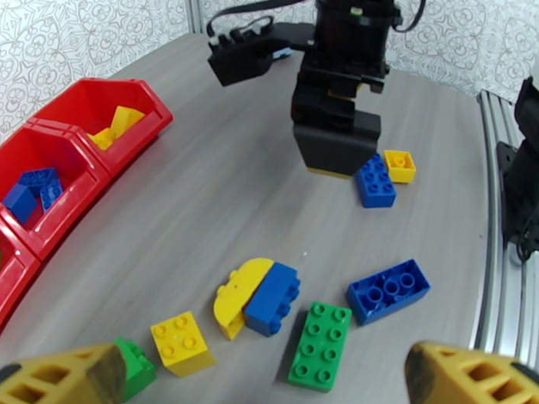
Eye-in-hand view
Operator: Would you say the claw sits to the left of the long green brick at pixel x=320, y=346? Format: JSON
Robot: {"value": true}
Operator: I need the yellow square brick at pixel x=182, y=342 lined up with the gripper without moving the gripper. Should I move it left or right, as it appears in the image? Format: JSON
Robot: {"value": "right"}
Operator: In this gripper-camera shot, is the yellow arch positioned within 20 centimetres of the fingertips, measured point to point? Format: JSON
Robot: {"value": true}
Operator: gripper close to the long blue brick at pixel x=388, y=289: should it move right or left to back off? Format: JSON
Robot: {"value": "left"}
